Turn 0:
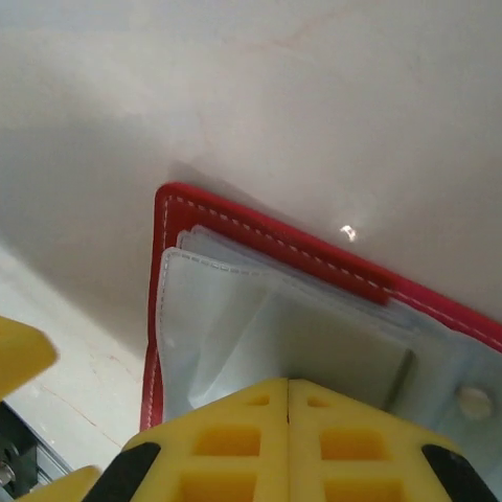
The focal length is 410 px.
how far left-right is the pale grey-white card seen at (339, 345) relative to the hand 0.4 inches to the right, roughly.
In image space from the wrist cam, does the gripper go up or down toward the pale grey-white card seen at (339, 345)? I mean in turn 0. Shift up.
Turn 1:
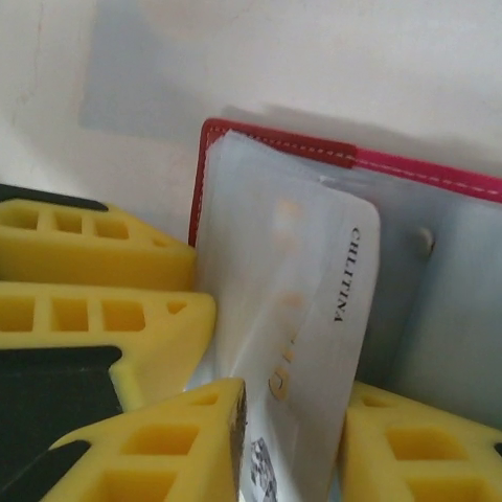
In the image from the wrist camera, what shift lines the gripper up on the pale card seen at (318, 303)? Move the gripper 0.2 inches to the right and 1.0 inches up.
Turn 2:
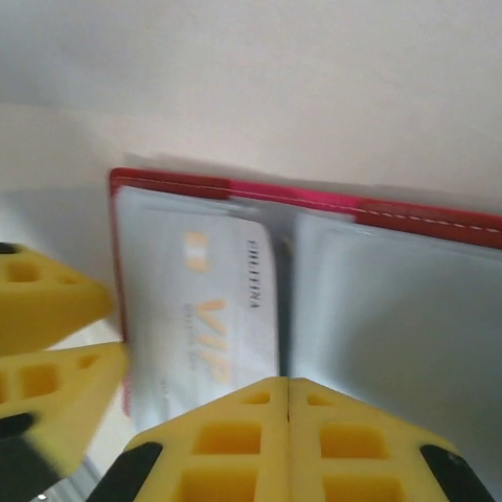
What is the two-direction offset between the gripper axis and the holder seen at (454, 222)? Adjust 1.3 inches to the right and 1.6 inches up.
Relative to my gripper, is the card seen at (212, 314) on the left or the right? Left, as far as I can tell.
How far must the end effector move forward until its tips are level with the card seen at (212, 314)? I'd say 1.2 inches.
